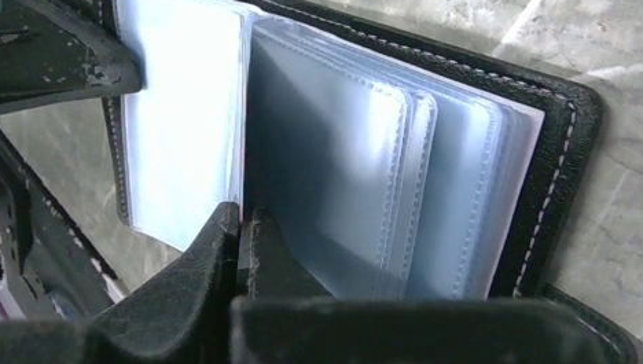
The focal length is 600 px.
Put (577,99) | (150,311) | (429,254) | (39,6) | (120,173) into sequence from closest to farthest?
(150,311) → (577,99) → (429,254) → (39,6) → (120,173)

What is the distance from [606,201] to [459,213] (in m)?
0.027

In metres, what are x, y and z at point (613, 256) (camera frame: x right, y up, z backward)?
(0.053, -0.013, -0.115)

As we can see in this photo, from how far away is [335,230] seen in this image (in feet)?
0.492

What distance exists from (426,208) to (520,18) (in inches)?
1.70

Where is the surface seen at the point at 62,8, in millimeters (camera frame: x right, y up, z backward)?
(-81, 54, -177)

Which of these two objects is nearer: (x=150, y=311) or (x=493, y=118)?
(x=150, y=311)

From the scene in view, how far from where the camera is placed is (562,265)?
0.122m

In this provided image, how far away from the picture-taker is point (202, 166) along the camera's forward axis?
18.8 cm

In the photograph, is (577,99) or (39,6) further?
(39,6)

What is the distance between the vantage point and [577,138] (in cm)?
11.0

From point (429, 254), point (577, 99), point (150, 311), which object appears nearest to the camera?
point (150, 311)

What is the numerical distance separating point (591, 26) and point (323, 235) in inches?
3.06

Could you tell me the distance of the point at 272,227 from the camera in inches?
4.94

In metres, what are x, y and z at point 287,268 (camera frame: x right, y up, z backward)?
(-0.006, -0.014, -0.100)

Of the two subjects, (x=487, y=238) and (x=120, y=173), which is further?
(x=120, y=173)

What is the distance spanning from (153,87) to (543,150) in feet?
0.418

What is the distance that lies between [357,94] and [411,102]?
0.047 feet

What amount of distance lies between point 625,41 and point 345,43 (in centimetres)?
6.0

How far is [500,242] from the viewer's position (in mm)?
124

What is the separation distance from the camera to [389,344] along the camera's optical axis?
0.033 metres

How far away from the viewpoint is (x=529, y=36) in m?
0.114

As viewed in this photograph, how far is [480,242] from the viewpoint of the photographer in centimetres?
12.5
